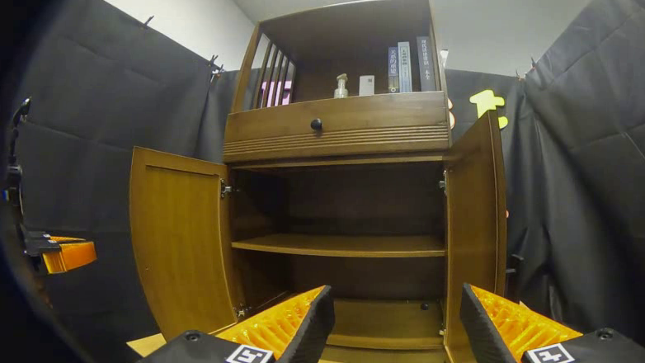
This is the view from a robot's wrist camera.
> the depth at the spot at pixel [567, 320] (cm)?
About 59.9 cm
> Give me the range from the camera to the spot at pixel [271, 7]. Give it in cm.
About 175.6 cm
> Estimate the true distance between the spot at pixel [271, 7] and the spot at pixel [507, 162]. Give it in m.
About 2.200 m
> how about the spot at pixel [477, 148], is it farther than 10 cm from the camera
Yes
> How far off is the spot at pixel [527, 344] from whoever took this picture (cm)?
About 5.9 cm
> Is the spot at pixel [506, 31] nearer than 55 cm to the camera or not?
No
